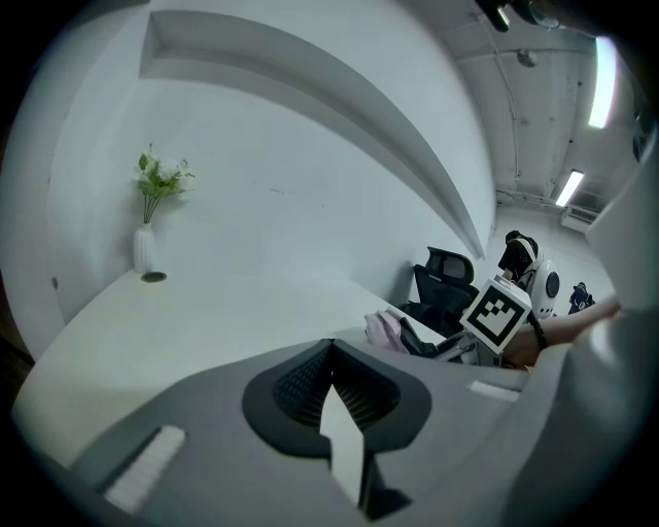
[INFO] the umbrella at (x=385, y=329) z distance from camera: 24.5 centimeters
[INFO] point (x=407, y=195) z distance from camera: 78.9 centimeters
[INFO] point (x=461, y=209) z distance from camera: 109.6 centimeters
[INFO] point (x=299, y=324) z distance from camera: 29.8 centimeters
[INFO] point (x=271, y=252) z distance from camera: 49.7 centimeters
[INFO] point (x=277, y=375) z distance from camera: 6.1 centimeters
